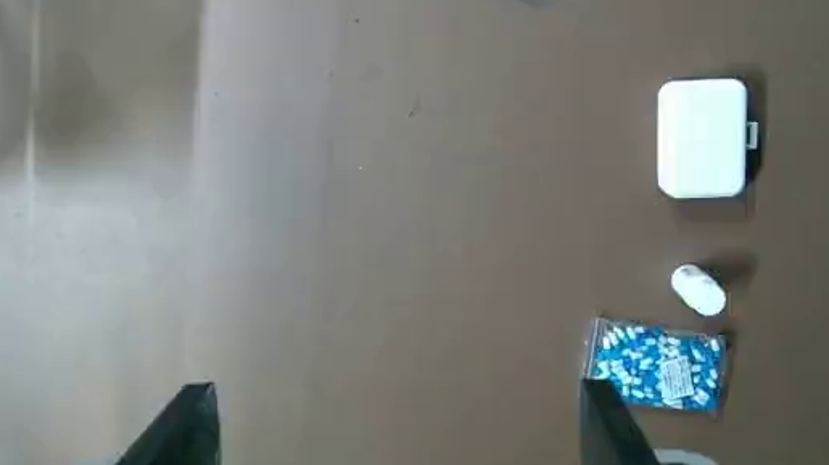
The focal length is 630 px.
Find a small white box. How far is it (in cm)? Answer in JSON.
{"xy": [705, 134], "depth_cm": 56.4}
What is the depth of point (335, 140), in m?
0.61
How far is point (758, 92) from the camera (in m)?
0.59
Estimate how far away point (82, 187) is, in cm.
62.4
